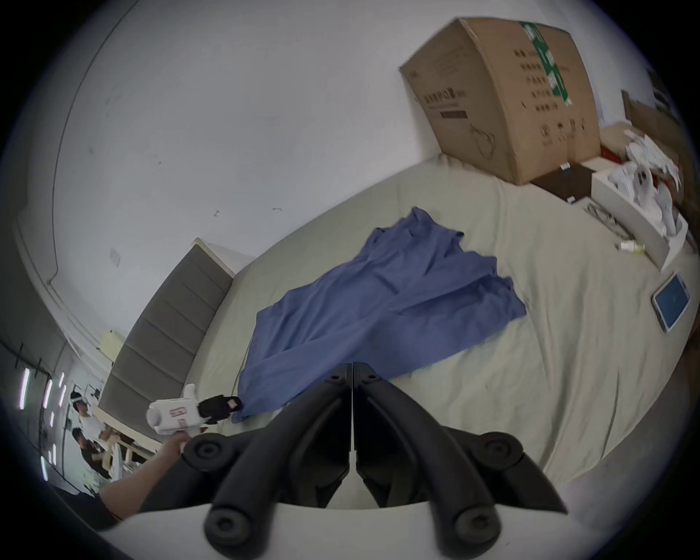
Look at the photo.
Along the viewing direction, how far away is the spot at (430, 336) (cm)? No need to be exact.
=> 31 cm
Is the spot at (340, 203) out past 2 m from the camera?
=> No
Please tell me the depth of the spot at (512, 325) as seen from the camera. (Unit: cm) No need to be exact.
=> 24 cm
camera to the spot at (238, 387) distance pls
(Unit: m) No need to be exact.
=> 0.46 m
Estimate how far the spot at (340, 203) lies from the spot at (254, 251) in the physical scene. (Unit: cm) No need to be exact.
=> 64 cm
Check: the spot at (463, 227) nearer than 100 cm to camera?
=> Yes
